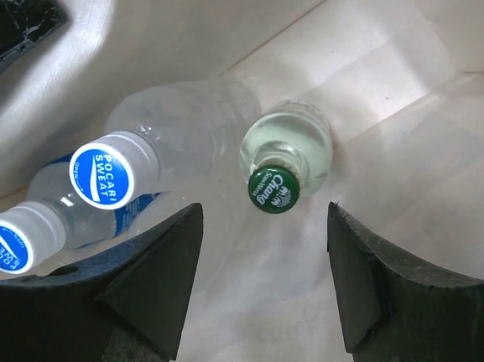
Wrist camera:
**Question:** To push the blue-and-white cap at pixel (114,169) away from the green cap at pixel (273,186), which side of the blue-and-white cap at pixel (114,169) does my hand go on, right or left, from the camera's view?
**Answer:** Right

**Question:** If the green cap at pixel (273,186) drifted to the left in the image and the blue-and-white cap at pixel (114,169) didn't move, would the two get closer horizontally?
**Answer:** Yes

